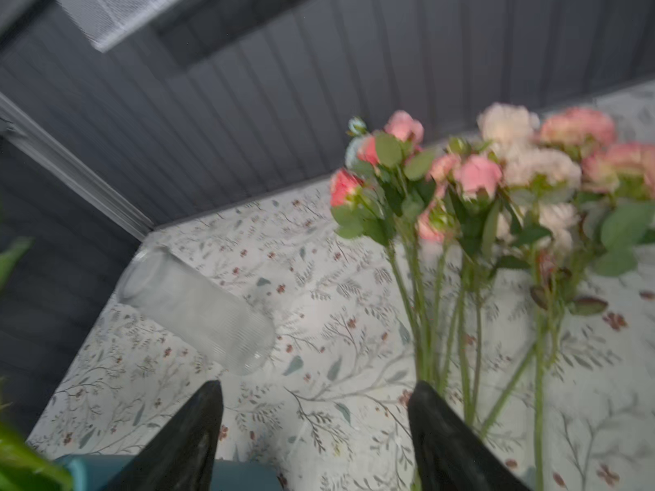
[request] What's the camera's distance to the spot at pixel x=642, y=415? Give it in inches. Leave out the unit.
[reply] 9.3
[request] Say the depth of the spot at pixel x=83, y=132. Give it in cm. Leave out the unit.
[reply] 59.7
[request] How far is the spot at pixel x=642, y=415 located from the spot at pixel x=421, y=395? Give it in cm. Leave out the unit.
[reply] 28.2
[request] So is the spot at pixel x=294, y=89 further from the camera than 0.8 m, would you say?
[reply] no
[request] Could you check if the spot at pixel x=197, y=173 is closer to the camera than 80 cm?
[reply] yes
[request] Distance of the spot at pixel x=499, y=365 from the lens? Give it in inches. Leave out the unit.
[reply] 11.5
